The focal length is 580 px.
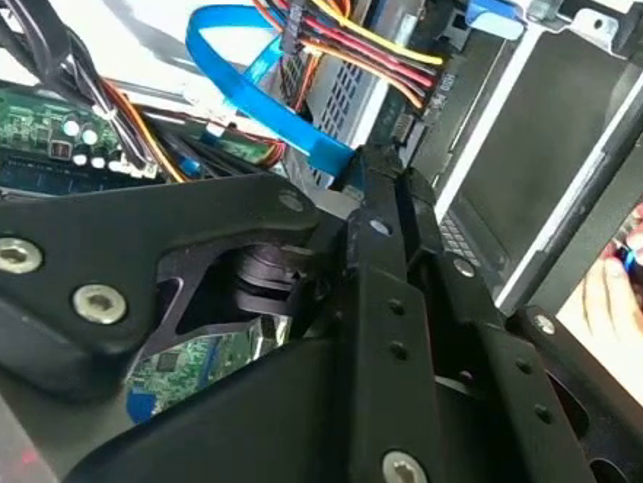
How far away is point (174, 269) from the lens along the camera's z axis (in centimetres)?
8.9

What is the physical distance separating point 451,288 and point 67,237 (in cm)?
7.1

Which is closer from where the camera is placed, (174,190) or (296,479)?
(296,479)

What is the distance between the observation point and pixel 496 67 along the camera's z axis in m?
0.188

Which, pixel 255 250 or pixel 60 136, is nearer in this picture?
pixel 255 250

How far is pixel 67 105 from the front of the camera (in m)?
0.304

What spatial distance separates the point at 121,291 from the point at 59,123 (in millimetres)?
268

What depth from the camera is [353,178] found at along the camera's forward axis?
0.145m

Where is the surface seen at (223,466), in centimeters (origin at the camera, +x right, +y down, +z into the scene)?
(-1.1, 2.4, 6.4)

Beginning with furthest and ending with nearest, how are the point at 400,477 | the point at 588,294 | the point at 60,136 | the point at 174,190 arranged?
the point at 588,294 > the point at 60,136 > the point at 174,190 > the point at 400,477

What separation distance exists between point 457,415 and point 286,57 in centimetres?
23.1

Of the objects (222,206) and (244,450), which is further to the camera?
(222,206)

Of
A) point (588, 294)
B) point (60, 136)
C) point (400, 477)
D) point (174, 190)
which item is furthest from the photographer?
point (588, 294)

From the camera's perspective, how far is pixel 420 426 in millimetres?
70

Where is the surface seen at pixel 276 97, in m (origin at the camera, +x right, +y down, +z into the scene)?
(-0.023, -0.073, 0.292)

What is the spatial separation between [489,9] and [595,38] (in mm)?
44

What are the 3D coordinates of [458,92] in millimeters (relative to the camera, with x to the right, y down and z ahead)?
(46, -50, 189)

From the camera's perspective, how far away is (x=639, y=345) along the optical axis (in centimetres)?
48.4

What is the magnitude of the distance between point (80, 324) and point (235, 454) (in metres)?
0.023

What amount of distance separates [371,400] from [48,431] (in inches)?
1.44

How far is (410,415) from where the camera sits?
71mm

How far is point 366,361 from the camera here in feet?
0.251

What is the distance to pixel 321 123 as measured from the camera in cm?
24.1
